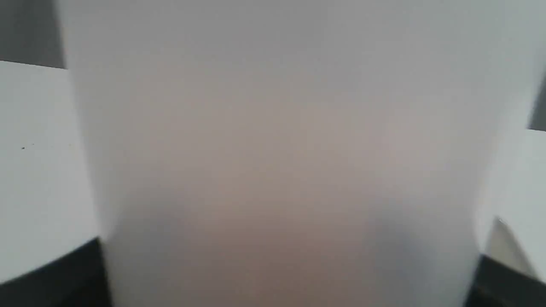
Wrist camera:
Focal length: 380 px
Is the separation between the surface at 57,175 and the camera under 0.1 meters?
no

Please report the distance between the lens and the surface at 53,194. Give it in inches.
9.8 inches

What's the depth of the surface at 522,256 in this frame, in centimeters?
26.2 centimeters

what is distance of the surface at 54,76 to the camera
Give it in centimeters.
41.6 centimeters

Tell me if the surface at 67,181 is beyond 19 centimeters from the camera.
yes

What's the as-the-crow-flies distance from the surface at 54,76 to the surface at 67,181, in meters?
0.207 meters

